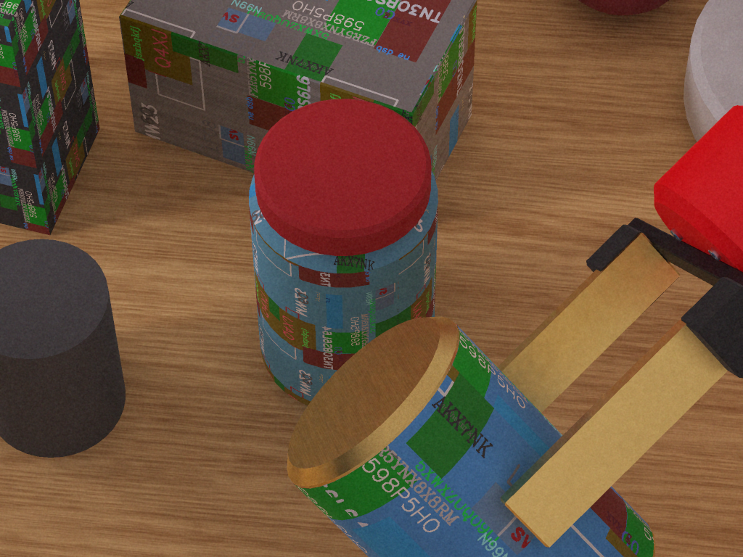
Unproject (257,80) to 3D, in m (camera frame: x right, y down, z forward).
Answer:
(-0.047, -0.081, 0.936)

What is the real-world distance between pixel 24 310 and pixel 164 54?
0.470 feet

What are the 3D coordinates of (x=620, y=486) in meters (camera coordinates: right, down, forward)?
(0.098, 0.082, 0.898)

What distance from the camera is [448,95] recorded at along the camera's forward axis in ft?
3.135

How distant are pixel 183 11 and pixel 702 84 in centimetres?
22.3

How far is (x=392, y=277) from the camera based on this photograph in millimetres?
844

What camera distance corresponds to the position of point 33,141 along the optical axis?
3.022 ft

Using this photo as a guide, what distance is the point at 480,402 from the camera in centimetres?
72.4

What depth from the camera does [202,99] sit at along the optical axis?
0.962m

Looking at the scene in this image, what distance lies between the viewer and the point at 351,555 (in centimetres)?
88.1

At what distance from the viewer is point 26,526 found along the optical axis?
88.9cm

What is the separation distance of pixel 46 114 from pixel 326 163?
5.88 inches

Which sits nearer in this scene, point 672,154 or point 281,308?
point 281,308

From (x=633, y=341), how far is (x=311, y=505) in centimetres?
15.2

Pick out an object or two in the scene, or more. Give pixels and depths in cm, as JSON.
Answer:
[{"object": "cylinder", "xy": [56, 350], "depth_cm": 85.1}, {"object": "box", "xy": [292, 62], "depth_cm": 92.6}]

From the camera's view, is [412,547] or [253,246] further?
[253,246]

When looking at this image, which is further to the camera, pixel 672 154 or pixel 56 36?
pixel 672 154

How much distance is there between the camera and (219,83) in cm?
94.8
